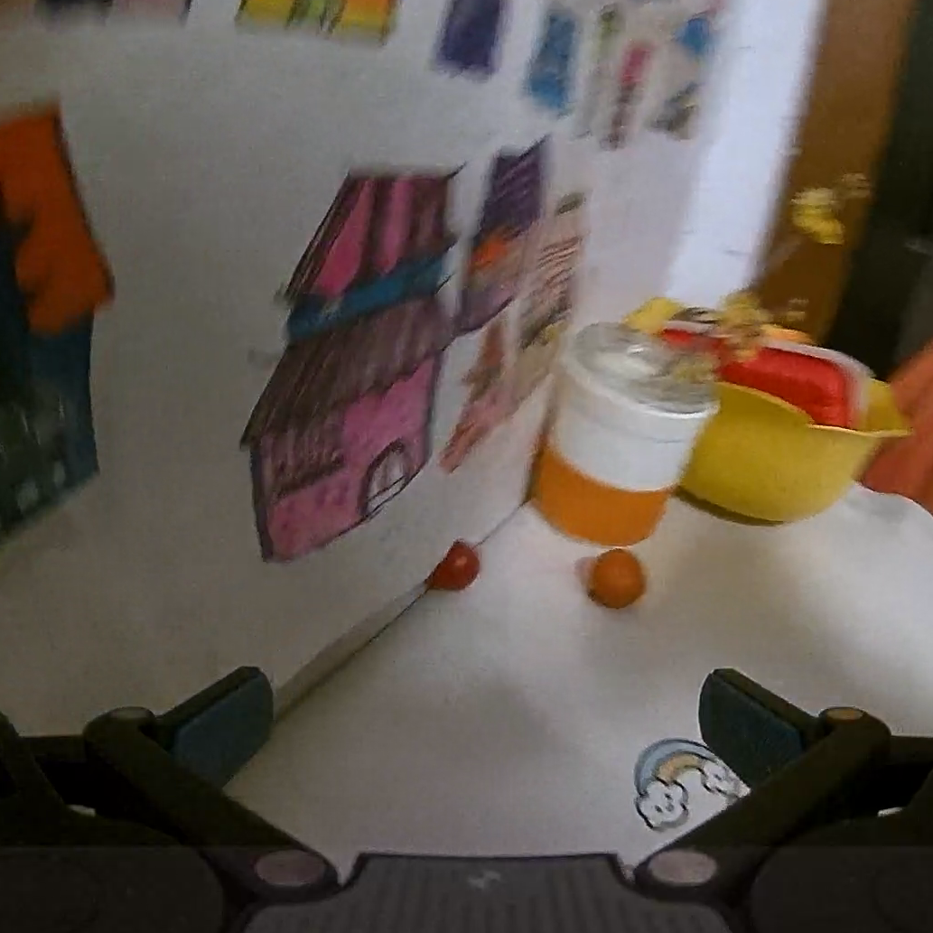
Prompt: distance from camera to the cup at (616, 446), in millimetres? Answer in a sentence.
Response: The camera sees the cup at (616, 446) at a depth of 337 millimetres.

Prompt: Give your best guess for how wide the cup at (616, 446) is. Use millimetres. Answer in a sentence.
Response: The cup at (616, 446) has a width of 80 millimetres.

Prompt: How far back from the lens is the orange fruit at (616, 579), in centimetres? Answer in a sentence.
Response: The camera sees the orange fruit at (616, 579) at a depth of 32.3 centimetres.

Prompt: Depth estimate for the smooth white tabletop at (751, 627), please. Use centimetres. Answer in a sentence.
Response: From the lens, the smooth white tabletop at (751, 627) is about 34.2 centimetres away.

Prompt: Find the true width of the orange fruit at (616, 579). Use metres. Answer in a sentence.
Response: The real-world width of the orange fruit at (616, 579) is close to 0.030 metres.

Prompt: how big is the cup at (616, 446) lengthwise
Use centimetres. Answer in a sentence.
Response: The object referred to as the cup at (616, 446) is roughly 12.2 centimetres long.

